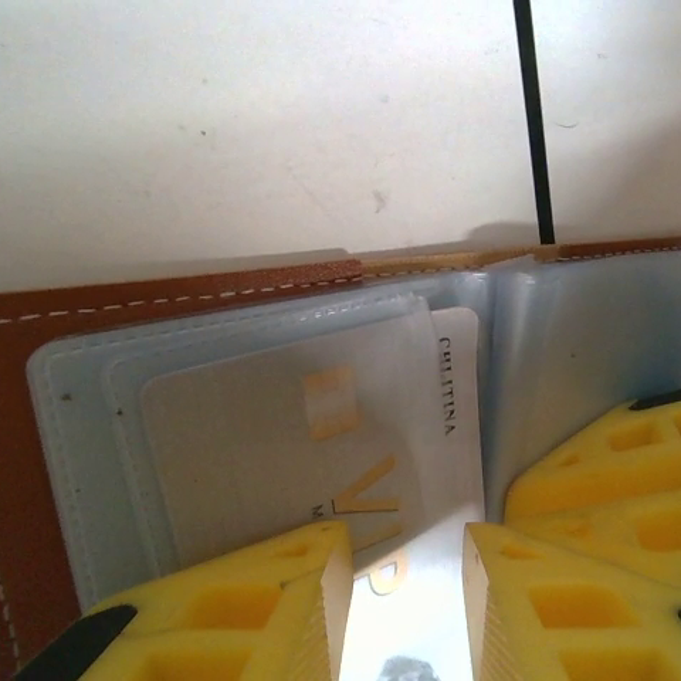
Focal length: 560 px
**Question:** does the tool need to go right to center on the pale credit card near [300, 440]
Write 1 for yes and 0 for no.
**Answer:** 0

